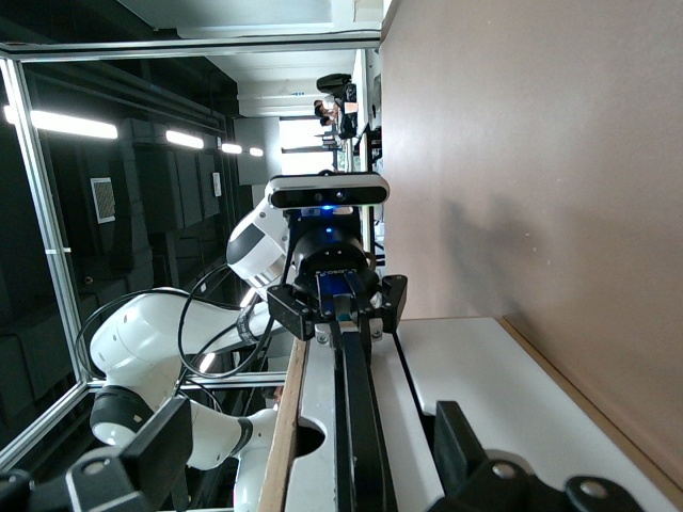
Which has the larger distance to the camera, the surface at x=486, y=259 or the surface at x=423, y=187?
The surface at x=423, y=187, it's more distant.
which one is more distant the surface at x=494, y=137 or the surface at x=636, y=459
The surface at x=494, y=137 is further away.
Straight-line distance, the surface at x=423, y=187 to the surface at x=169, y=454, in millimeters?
They're about 720mm apart.
